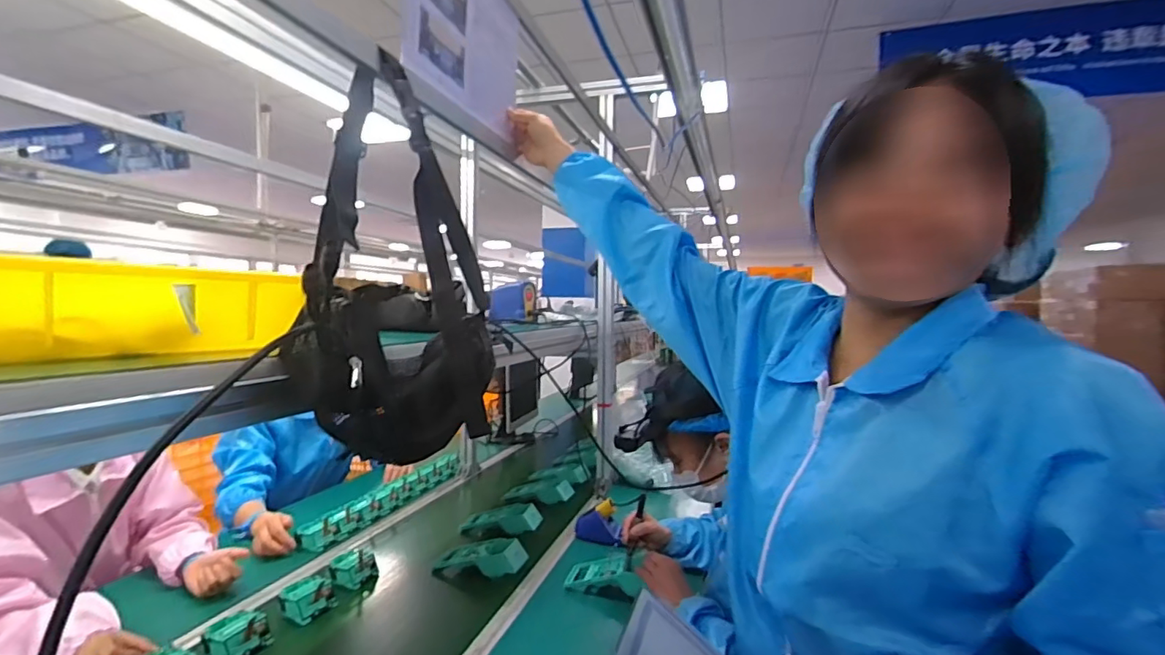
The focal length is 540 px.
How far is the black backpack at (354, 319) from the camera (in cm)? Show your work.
Edge pixels: (356, 67), (480, 436)
True span: about 37.9 cm
Span in the image = sqrt((480 - 356)^2 + (436 - 67)^2) = 389 px
Depth = focal length * true span / span in the image = 540 * 37.9 / 389 = 52.6 cm
